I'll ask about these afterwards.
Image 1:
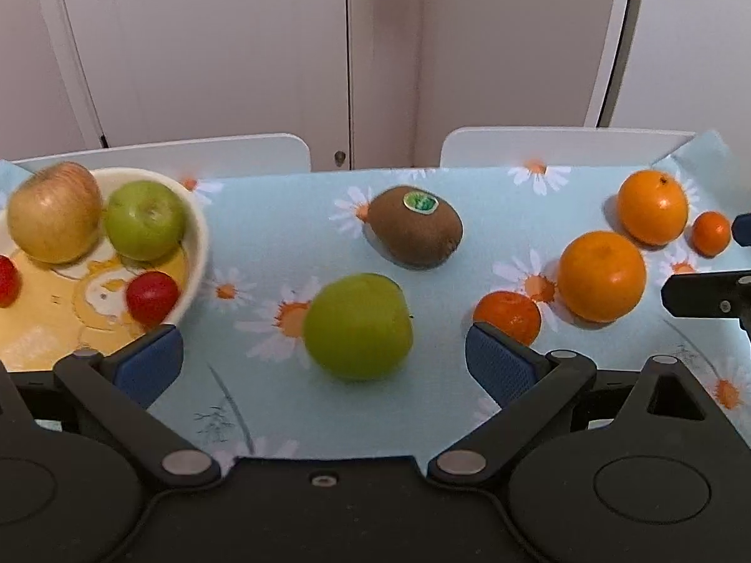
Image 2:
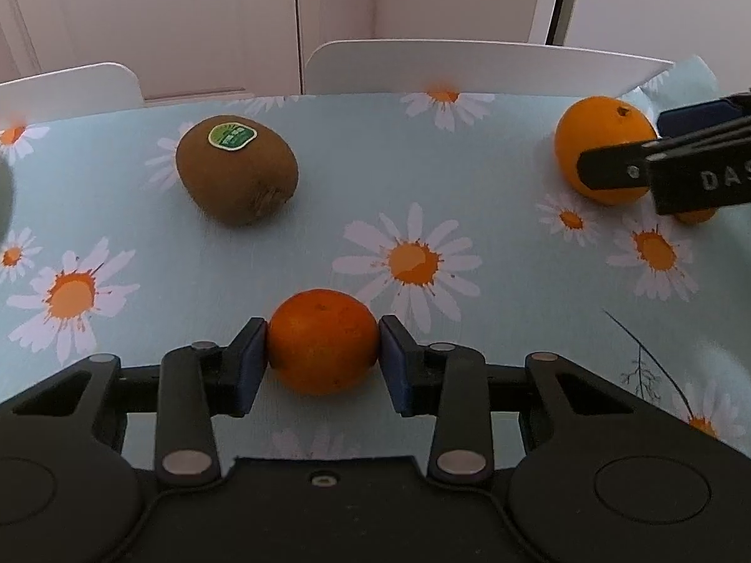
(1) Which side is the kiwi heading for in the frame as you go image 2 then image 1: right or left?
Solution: right
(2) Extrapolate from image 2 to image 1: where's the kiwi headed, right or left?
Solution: right
